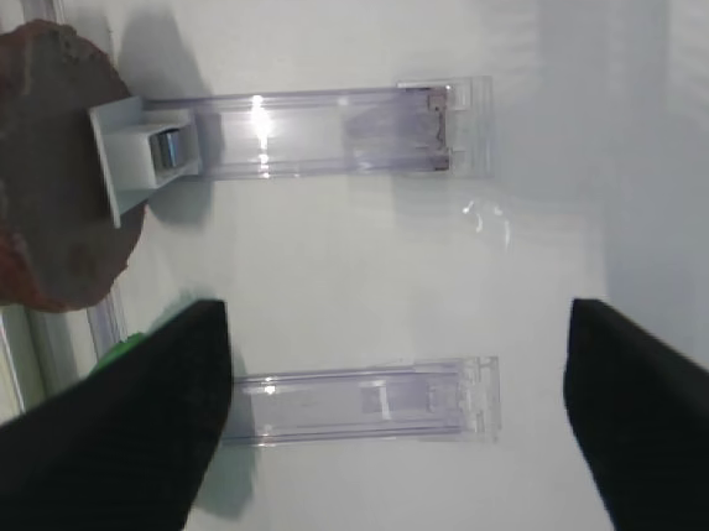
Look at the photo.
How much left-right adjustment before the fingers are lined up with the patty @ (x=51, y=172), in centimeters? The lateral move that lines the hand up with the patty @ (x=51, y=172) is 10.1 cm left.
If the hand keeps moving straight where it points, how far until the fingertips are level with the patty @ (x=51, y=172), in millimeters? Looking down the gripper's axis, the fingertips are behind the patty @ (x=51, y=172) by 66 mm.
